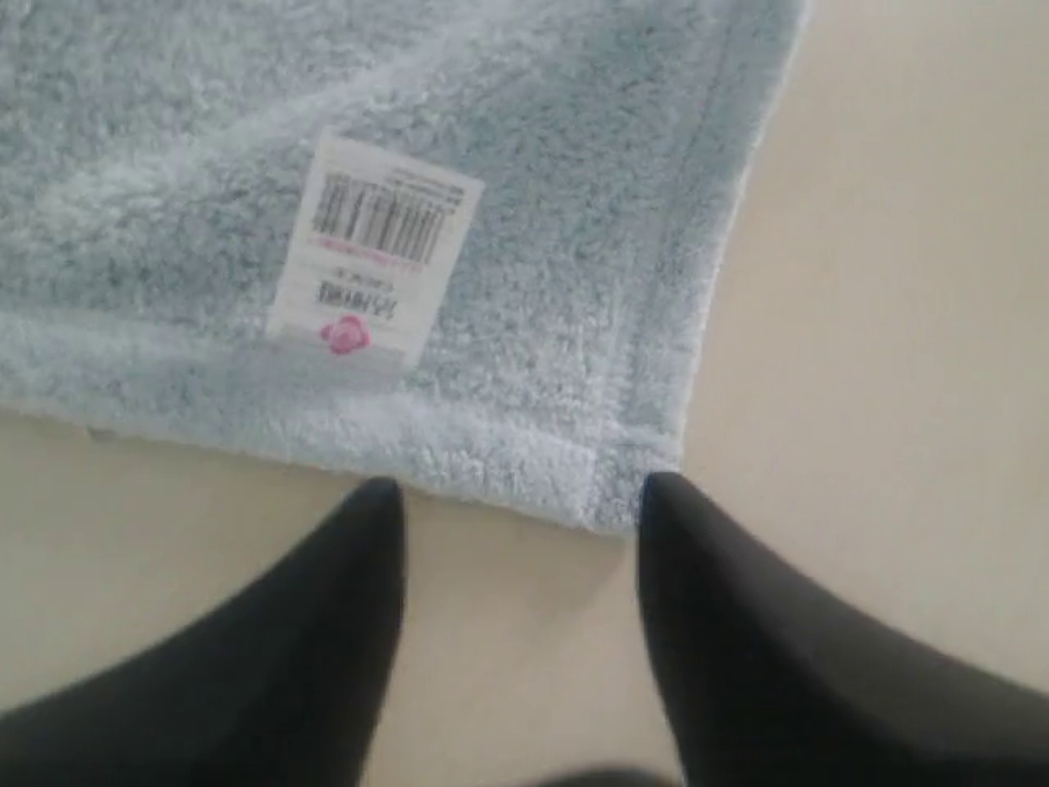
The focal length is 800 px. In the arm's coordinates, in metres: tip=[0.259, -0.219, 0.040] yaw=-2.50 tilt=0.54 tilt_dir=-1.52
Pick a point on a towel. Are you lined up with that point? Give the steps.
Towel: pixel (161, 122)
Going straight down, the gripper lands at: (449, 529)
Error right in the image: about -0.058 m
Error up in the image: about 0.079 m
Image right, in the arm's axes = (cos(yaw), sin(yaw)) = (cos(-2.50), sin(-2.50)) = (-0.801, -0.598)
Image up, in the arm's axes = (-sin(yaw), cos(yaw)) = (0.598, -0.801)
Move = error right * image right + error up * image up = -0.058 * (-0.801, -0.598) + 0.079 * (0.598, -0.801) = (0.094, -0.029) m
Goal = tip + move = (0.259, -0.219) + (0.094, -0.029) = (0.353, -0.248) m
Distance to move = sqrt(0.094^2 + (-0.029)^2) = 0.098 m
Lined up (within 0.02 m)? 0.098 >= 0.02, so no
